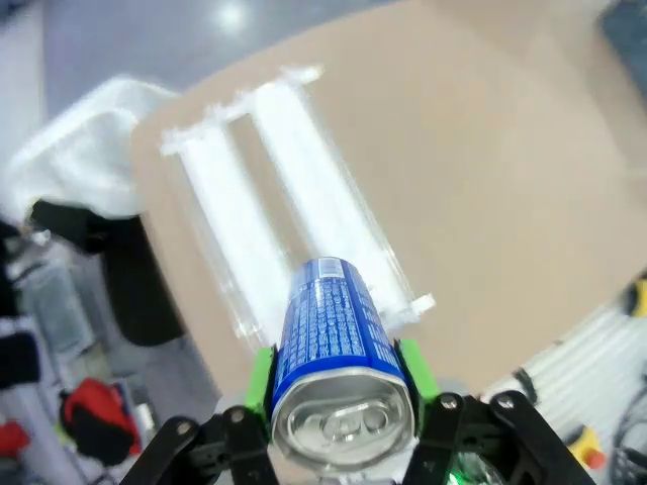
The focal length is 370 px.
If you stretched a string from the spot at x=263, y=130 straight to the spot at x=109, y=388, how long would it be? 50.3in.
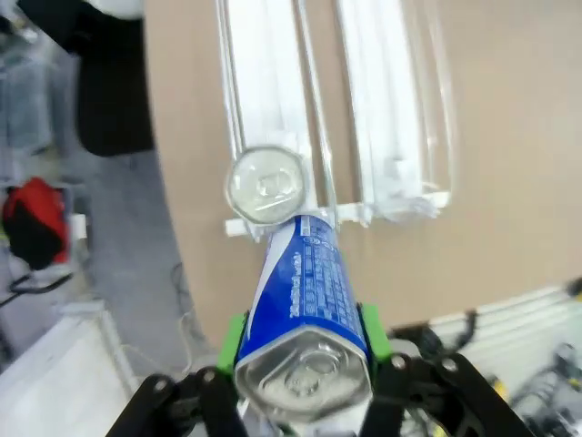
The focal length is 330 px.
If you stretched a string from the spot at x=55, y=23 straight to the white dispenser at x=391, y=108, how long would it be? 32.2in.
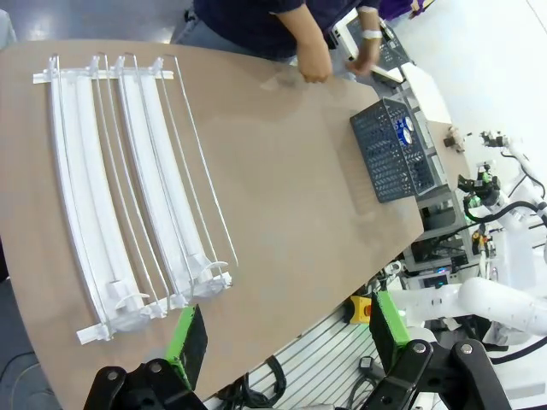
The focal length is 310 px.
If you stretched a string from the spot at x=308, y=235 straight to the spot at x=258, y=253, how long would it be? 5.6in.
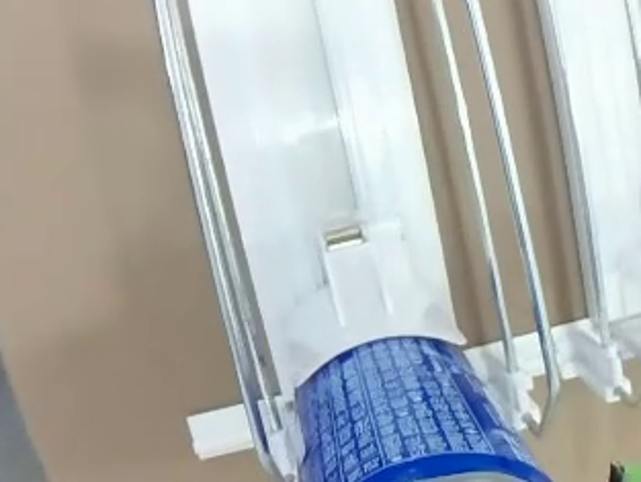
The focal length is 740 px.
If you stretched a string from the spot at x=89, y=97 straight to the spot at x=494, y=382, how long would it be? 6.8in.
